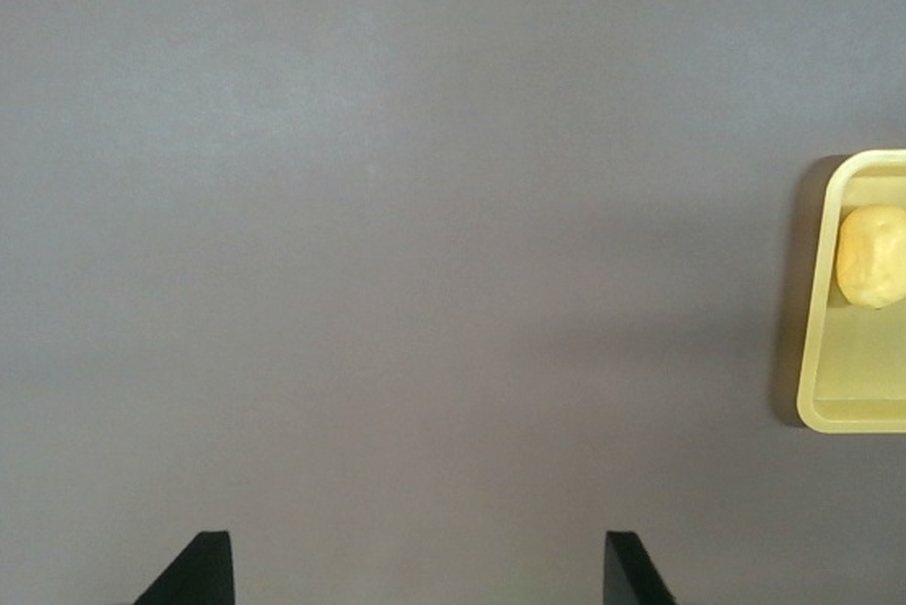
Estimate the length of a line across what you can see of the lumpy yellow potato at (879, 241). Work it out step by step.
Real size ≈ 8.8 cm
Edges: (879, 206), (879, 307)
Size in the image = 307 - 206 = 101 px
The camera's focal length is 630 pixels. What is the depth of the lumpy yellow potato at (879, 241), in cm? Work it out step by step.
Depth = focal length * real size / size in the image = 630 * 8.8 / 101 = 54.9 cm
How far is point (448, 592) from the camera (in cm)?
71.2
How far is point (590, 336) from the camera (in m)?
0.618
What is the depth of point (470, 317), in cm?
61.9
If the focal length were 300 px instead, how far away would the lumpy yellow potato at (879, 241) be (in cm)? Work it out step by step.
Depth = focal length * real size / size in the image = 300 * 8.8 / 101 = 26.1 cm
